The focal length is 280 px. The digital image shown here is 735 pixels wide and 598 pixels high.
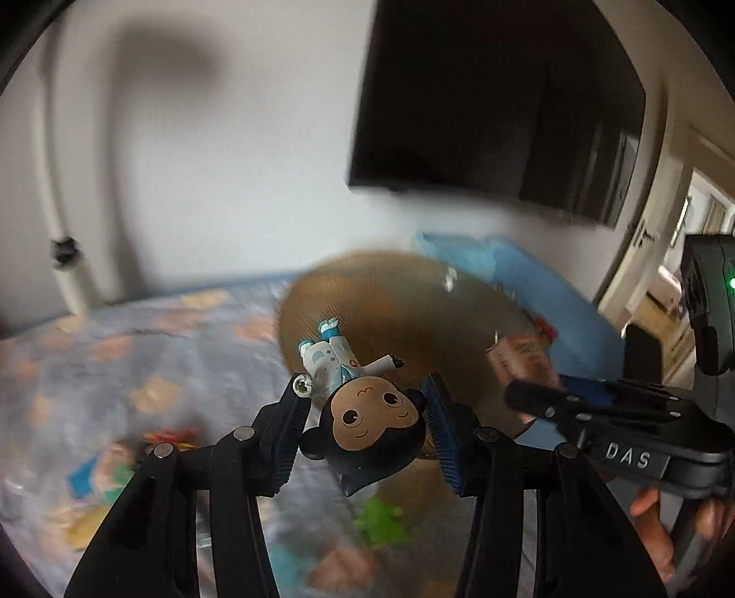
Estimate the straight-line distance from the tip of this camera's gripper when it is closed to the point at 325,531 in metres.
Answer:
0.136

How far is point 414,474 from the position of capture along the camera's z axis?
204 mm

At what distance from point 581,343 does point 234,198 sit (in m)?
0.541

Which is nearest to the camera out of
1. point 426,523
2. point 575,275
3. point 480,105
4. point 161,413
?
point 426,523

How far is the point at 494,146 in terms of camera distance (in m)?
0.288

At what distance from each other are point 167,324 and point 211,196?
0.534 feet

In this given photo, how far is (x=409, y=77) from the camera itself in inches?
7.98

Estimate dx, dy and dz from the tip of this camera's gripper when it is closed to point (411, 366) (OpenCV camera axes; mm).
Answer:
(51, 29, 162)

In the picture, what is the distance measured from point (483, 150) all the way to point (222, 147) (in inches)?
12.41

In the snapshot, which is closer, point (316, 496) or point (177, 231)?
point (316, 496)

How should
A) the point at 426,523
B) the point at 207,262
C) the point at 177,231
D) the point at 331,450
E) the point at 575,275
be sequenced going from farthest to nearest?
the point at 575,275 > the point at 207,262 > the point at 177,231 > the point at 426,523 > the point at 331,450

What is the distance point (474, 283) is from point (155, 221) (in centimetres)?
41.4

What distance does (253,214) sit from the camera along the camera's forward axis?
33.1 cm

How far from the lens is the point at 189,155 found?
246 millimetres

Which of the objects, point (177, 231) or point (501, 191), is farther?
point (501, 191)

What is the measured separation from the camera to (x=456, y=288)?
0.340 metres

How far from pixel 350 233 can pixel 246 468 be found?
380 millimetres

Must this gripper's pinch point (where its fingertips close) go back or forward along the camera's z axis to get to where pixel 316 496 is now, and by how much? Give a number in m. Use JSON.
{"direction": "forward", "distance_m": 0.049}

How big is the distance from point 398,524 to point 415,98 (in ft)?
1.223

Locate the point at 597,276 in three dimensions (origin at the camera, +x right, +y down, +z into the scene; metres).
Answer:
(1.228, -0.159, 1.096)

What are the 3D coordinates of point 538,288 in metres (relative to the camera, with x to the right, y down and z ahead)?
(0.297, -0.031, 0.412)

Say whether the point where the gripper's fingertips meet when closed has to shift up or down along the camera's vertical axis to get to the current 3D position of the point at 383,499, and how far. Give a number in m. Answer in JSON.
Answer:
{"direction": "down", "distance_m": 0.117}

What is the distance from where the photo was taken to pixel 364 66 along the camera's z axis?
191 mm

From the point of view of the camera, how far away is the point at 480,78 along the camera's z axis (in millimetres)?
219

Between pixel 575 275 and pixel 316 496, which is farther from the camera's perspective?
pixel 575 275

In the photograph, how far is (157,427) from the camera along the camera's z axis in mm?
190

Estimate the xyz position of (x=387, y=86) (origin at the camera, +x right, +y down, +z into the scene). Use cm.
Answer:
(2.2, -20.6, 20.4)
